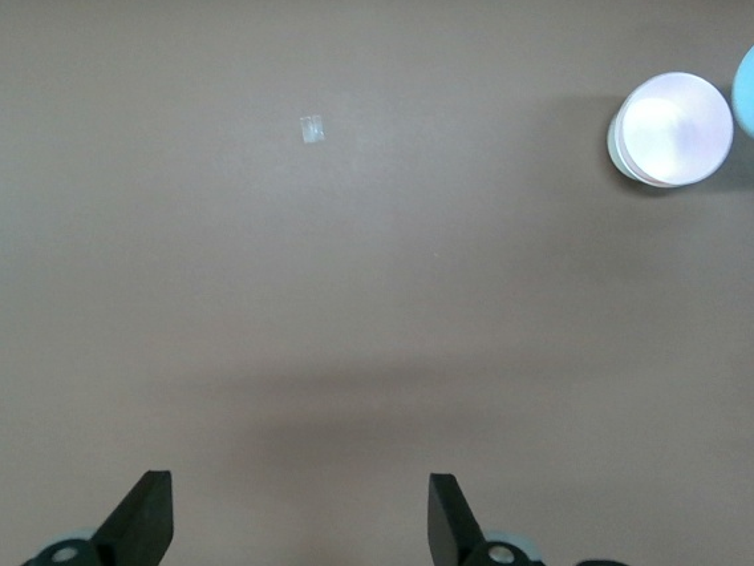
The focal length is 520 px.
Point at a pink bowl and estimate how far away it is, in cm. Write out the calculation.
Location: (675, 126)
Endpoints: (625, 101), (720, 164)
Apparent span = sqrt((720 - 625)^2 + (164 - 101)^2) = 114 px
Real span: about 12.1 cm
Distance from the camera = focal length * real span / apparent span = 520 * 12.1 / 114 = 55.2 cm
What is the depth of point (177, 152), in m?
0.622
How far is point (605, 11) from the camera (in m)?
0.582
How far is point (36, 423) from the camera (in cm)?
67.1
